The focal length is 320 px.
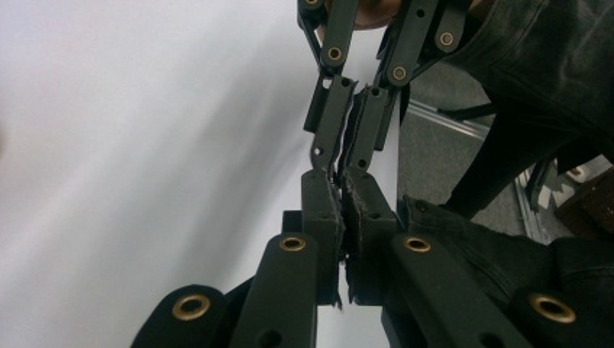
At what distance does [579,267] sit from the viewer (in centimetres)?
31.9

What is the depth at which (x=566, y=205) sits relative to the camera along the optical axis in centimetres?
108.2

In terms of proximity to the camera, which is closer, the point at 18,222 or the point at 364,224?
the point at 364,224

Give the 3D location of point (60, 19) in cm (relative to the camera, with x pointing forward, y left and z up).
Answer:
(26.9, 21.3, 13.3)

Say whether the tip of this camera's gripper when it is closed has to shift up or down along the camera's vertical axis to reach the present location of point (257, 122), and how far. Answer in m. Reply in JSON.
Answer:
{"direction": "up", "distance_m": 0.051}

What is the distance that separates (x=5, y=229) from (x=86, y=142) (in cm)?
6.8

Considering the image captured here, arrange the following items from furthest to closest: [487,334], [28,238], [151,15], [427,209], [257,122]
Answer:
1. [427,209]
2. [151,15]
3. [257,122]
4. [28,238]
5. [487,334]

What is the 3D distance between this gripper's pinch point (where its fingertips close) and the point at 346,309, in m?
0.12

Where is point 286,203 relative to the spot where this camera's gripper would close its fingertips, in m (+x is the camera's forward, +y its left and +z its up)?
(0.116, 0.025, -0.014)

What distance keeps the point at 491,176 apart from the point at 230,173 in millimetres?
358

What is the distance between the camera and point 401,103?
0.34 m

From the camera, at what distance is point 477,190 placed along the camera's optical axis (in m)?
0.44

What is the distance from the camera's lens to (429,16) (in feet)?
0.39

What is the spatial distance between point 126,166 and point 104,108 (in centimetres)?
5.6

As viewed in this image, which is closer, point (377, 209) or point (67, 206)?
point (377, 209)

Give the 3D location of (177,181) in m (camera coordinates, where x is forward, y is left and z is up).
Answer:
(0.217, 0.090, -0.005)

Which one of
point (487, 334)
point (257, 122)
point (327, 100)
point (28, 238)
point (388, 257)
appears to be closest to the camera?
point (487, 334)

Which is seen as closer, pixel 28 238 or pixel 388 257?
pixel 388 257

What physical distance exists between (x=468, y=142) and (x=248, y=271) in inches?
45.85

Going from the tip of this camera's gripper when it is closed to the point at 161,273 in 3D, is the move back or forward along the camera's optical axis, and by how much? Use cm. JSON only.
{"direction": "forward", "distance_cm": 7.0}

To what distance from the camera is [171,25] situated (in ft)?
0.99

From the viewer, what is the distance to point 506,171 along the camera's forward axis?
410 millimetres

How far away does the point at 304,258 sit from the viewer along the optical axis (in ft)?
0.22

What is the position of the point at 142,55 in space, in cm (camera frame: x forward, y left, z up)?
(27.1, 14.3, 10.3)

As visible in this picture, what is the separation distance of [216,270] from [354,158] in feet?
0.42

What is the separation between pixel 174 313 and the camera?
5.4 centimetres

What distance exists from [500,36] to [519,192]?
3.686ft
